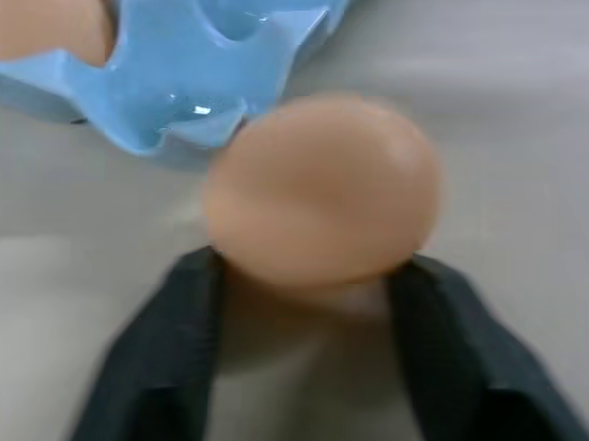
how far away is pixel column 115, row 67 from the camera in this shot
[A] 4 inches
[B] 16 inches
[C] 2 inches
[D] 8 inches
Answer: A
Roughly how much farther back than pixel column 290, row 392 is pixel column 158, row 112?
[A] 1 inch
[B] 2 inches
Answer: A
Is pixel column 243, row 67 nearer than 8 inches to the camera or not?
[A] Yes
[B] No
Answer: A
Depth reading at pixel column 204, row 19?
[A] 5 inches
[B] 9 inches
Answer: A
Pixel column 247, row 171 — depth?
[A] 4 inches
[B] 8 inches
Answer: A
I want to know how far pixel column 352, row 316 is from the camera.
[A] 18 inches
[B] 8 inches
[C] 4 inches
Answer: C
